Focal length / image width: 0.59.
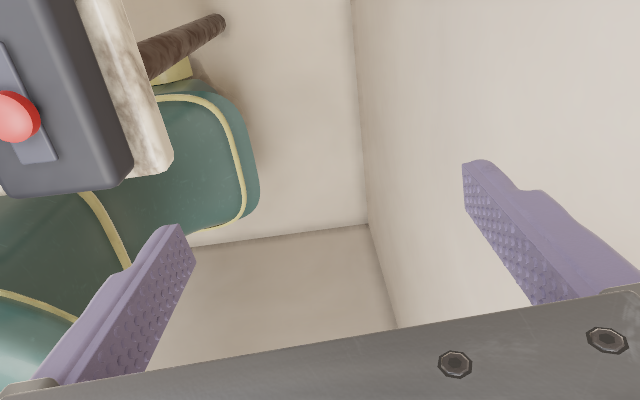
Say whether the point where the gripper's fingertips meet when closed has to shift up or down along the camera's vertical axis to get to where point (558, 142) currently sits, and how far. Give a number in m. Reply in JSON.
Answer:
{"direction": "up", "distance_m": 0.036}

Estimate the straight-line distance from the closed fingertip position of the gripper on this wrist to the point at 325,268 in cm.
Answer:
102.0

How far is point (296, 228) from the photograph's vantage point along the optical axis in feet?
4.353

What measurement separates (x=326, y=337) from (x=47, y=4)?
0.839 m

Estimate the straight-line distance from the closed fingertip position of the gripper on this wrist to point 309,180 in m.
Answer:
1.089

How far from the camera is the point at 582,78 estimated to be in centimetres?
17.8

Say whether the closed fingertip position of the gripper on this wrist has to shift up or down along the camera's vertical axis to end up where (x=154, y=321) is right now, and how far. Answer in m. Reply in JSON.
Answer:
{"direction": "down", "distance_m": 0.033}

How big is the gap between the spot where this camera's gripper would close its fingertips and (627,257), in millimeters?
133

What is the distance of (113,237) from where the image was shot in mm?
646

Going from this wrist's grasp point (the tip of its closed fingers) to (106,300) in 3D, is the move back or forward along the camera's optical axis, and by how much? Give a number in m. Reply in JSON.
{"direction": "back", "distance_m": 0.038}

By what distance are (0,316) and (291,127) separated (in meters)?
0.938

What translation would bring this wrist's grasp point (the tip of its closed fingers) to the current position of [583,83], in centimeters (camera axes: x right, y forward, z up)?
(12.1, 2.5, 6.0)

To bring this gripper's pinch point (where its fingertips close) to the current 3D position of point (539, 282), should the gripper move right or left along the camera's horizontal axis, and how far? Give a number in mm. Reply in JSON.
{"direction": "right", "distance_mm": 54}

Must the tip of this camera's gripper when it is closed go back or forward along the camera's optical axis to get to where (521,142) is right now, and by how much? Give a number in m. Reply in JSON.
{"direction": "forward", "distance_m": 0.087}

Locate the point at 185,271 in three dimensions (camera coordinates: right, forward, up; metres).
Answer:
(-0.052, 0.149, -0.028)

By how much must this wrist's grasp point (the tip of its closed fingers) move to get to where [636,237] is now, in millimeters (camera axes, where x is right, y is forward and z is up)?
(130, 6, -9)

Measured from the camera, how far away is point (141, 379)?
67 millimetres

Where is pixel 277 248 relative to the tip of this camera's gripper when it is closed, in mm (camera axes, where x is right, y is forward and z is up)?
(-140, 1119, -153)

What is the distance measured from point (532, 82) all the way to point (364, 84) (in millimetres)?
749

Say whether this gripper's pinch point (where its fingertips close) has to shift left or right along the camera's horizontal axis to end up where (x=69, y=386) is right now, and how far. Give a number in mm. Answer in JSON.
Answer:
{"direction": "left", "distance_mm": 45}
